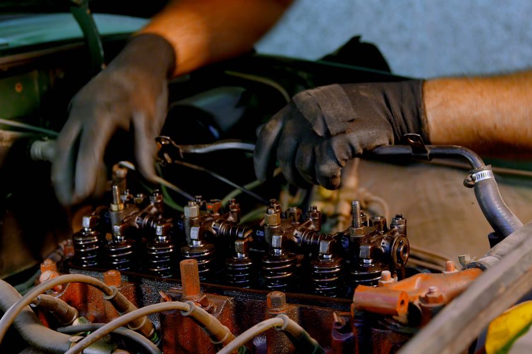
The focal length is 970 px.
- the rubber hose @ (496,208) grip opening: 2.3 centimeters
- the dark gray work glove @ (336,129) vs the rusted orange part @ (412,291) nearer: the rusted orange part
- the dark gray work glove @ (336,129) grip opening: 10.8 centimeters
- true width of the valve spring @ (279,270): 3.3 centimeters
